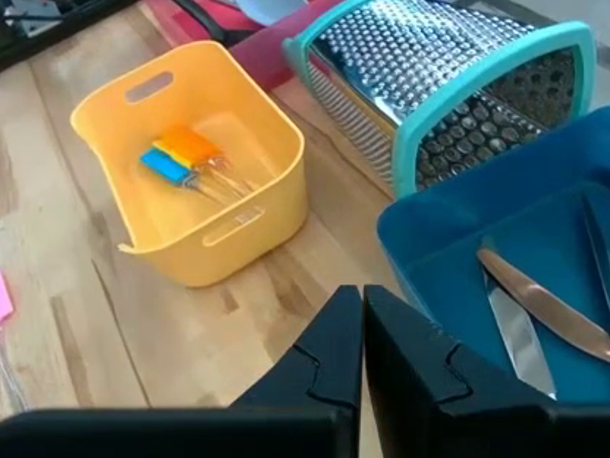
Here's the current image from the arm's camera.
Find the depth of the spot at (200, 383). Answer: 0.329 metres
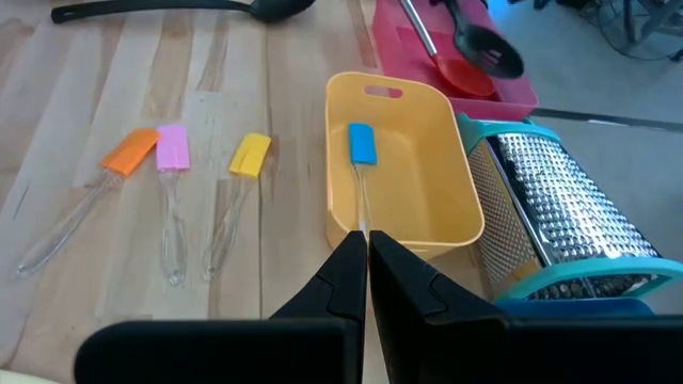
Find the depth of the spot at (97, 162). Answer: 0.347 metres
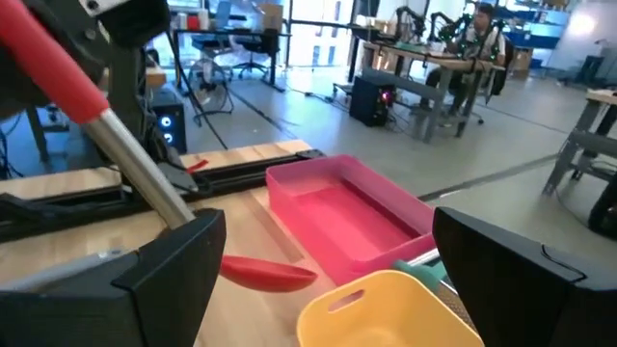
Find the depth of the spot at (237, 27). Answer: 4.342 metres
